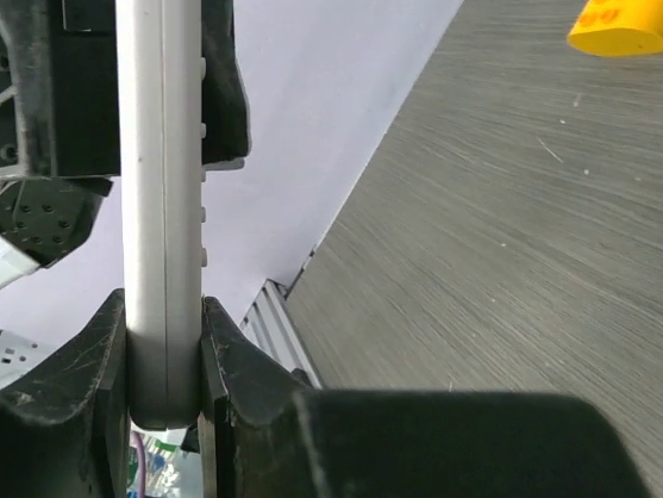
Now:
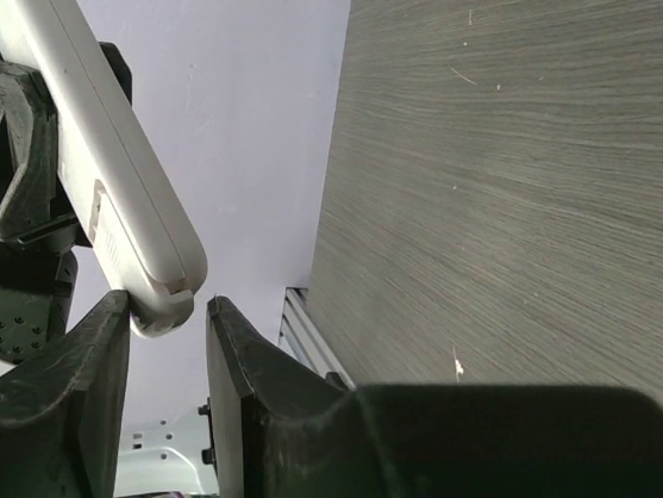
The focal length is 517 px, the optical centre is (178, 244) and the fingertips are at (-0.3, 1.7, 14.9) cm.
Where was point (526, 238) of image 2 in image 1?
[568, 311]
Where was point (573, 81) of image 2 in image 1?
out of view
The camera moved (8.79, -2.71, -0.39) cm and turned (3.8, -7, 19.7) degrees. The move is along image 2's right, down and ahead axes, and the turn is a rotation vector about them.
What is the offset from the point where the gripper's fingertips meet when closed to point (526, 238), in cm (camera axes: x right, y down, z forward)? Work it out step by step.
Match in image 1: (568, 311)
Lens distortion: small
Corrected for the turn = (568, 311) rotated by (-3.8, 7, -19.7) degrees = (684, 192)
Disparity in x = 684 - 526 = 158 px
Pixels from centre = 684 - 178 = 506 px
Depth = (focal length * move right - pixels from centre * move ahead) / disparity = (517 * 8.79 - 506 * (-0.39)) / 158 = (4544.43 - (-197.34)) / 158 = 4741.77 / 158 = 30.0 cm
Right of the camera ≈ 20.5 cm
Down from the camera ≈ -0.3 cm
Offset = (right, down, depth) - fingertips = (20.5, -0.3, 30.0) - (-0.3, 1.7, 14.9) = (20.8, -2.0, 15.1) cm
Between the fingers? no
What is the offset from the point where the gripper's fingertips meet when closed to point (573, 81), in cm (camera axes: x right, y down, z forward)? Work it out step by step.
Match in image 1: out of view, so can't triangulate
Depth ≈ 27.0 cm
Right of the camera ≈ 21.0 cm
Down from the camera ≈ -8.6 cm
Offset = (right, down, depth) - fingertips = (21.0, -8.6, 27.0) - (-0.3, 1.7, 14.9) = (21.3, -10.3, 12.1) cm
Between the fingers? no
